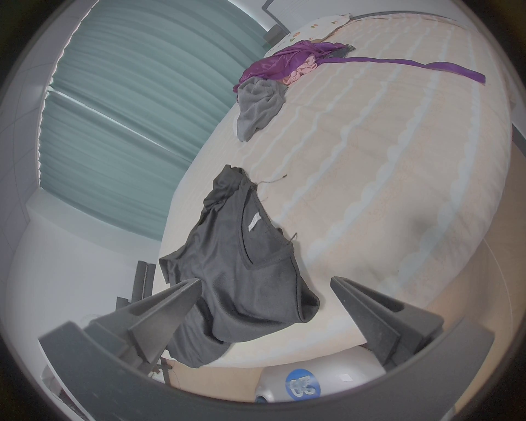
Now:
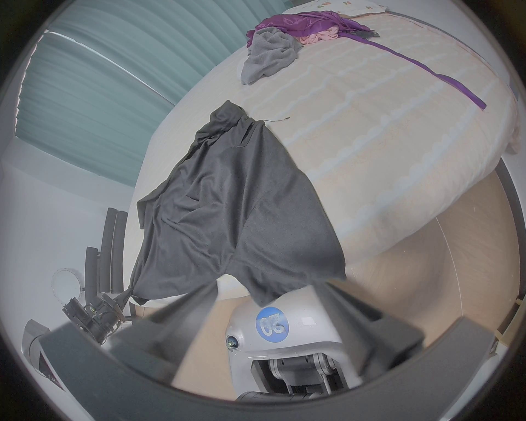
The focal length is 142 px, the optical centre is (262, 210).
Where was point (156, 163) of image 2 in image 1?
[177, 224]
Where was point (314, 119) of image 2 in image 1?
[312, 173]
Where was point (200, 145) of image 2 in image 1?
[209, 211]
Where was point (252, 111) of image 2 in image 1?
[251, 171]
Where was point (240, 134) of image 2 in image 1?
[242, 200]
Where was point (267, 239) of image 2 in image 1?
[276, 323]
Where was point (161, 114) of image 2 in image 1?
[180, 172]
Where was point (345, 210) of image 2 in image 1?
hidden
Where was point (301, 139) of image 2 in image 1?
[302, 201]
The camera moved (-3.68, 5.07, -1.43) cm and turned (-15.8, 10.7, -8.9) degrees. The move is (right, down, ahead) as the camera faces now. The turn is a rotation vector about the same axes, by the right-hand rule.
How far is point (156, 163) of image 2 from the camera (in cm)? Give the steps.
In image 1: (177, 224)
Lens distortion: too large to triangulate
Depth ≈ 59.4 cm
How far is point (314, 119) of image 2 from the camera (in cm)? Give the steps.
In image 1: (312, 173)
Lens distortion: too large to triangulate
Depth ≈ 20.0 cm
